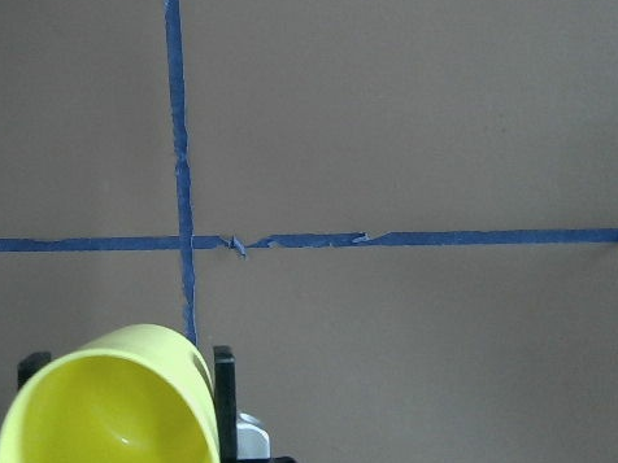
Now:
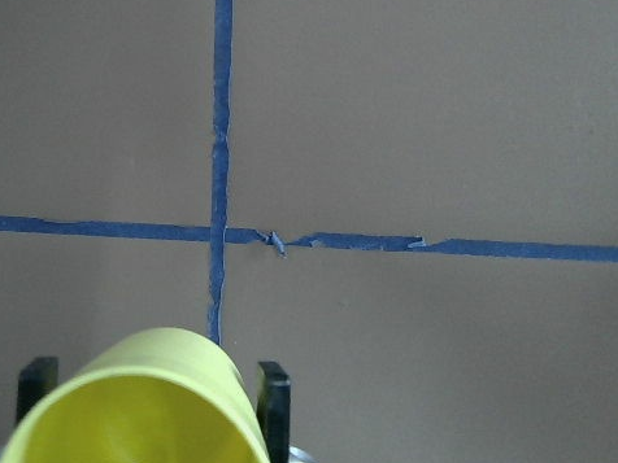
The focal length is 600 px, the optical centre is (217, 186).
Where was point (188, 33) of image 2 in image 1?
[146, 69]
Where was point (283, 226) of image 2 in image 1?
[243, 231]
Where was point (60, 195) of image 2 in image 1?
[46, 217]
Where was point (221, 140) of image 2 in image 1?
[182, 160]
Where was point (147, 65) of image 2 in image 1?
[112, 100]
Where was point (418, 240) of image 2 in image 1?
[362, 235]
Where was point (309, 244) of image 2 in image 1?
[267, 245]
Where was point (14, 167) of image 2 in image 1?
[5, 196]
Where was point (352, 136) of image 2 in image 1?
[295, 149]
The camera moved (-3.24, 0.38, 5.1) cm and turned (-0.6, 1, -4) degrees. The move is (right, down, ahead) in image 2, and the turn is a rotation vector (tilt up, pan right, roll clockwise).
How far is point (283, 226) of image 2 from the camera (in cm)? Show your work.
In image 1: (243, 231)
Lens distortion: small
Without the rotation = (243, 231) rotated by (0.6, -1, 4) degrees = (230, 226)
Disparity in x = 230 - 283 = -53 px
Pixels from centre = 230 - 217 = 13 px
Depth = (focal length * move right - pixels from centre * move ahead) / disparity = (600 * (-3.24) - 13 * 5.1) / (-53) = (-1944 - 66.3) / (-53) = -2010.3 / (-53) = 37.9 cm
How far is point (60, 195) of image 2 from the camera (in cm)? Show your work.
In image 1: (46, 217)
Lens distortion: small
Without the rotation = (46, 217) rotated by (0.6, -1, 4) degrees = (33, 198)
Disparity in x = 33 - 60 = -27 px
Pixels from centre = 33 - 217 = -184 px
Depth = (focal length * move right - pixels from centre * move ahead) / disparity = (600 * (-3.24) - (-184) * 5.1) / (-27) = (-1944 - (-938.4)) / (-27) = -1005.6 / (-27) = 37.2 cm
